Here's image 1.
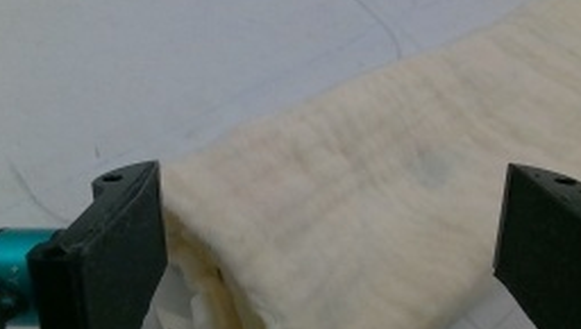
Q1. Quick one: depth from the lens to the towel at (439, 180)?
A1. around 144 mm

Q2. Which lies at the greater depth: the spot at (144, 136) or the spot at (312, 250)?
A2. the spot at (144, 136)

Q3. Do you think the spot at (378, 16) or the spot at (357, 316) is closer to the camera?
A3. the spot at (357, 316)

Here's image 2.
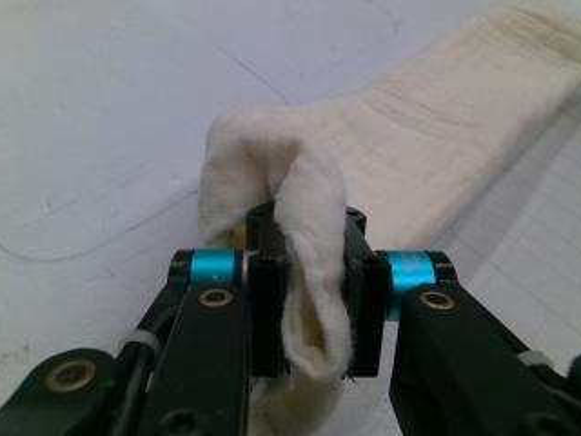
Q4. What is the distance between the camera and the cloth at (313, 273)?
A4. around 85 mm

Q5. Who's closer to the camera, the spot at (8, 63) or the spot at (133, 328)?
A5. the spot at (133, 328)

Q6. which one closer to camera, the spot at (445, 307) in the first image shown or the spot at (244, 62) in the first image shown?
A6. the spot at (445, 307) in the first image shown

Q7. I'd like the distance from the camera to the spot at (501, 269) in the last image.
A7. around 164 mm

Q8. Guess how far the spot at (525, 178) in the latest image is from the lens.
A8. around 201 mm

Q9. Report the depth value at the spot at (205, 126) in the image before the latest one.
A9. around 161 mm

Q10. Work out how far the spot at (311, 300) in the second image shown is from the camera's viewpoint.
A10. around 85 mm

